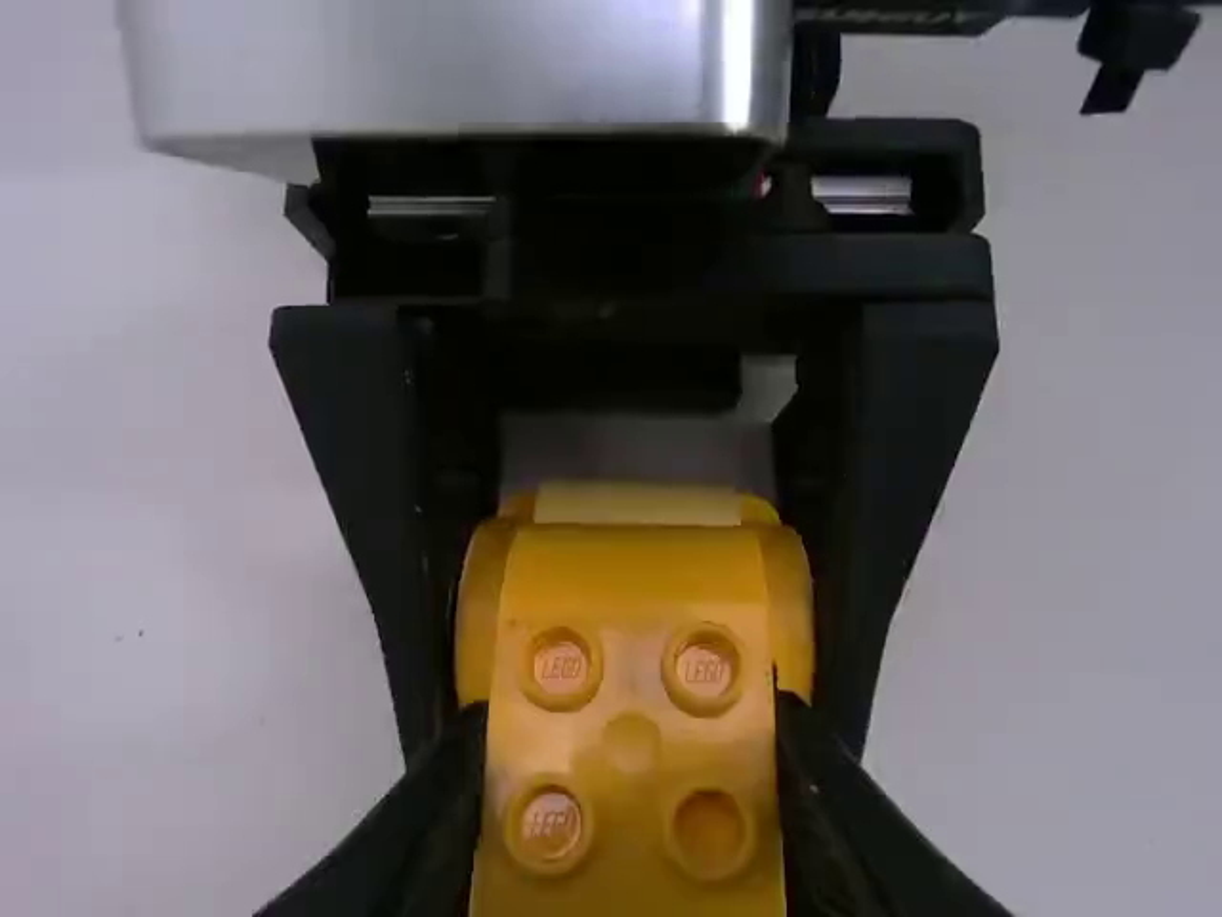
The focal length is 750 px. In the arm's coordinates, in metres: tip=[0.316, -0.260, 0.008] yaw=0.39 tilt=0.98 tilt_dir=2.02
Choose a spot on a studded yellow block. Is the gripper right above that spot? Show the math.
Studded yellow block: pixel (631, 746)
Spot straight below the gripper: (631, 736)
Gap right in the image ≈ 0.001 m
Gap up in the image ≈ -0.004 m
Image right, in the arm's axes = (cos(yaw), sin(yaw)) = (cos(0.39), sin(0.39)) = (0.925, 0.380)
Image up, in the arm's axes = (-sin(yaw), cos(yaw)) = (-0.380, 0.925)
Move = gap right × image right + gap up × image up = 0.001 × (0.925, 0.380) + (-0.004) × (-0.380, 0.925) = (0.002, -0.003) m
Target = tip + move = (0.316, -0.260) + (0.002, -0.003) = (0.318, -0.263) m
Length of the move = √(0.002² + (-0.003)²) = 0.004 m
Lined up (within 0.02 m)? 0.004 < 0.02, so yes
